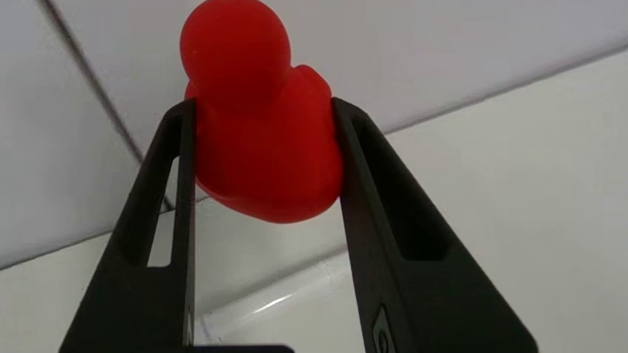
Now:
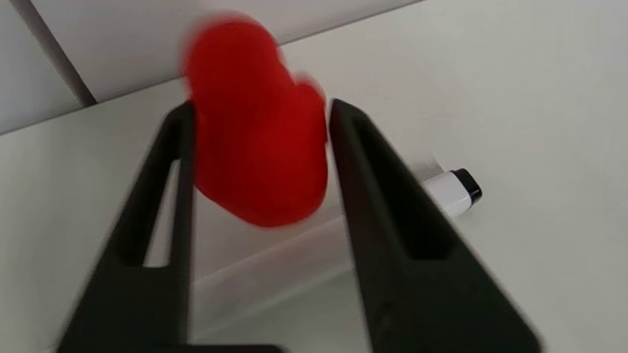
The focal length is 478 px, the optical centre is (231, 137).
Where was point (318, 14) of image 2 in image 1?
hidden
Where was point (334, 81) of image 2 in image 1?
hidden
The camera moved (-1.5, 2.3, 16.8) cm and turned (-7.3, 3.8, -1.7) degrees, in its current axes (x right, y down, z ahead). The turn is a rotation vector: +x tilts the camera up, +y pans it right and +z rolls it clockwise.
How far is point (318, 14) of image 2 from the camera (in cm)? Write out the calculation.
Match in image 1: hidden, so can't triangulate
Depth by eye ≈ 20.9 cm
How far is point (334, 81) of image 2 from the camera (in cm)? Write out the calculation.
Match in image 1: hidden, so can't triangulate
Depth by eye ≈ 20.3 cm
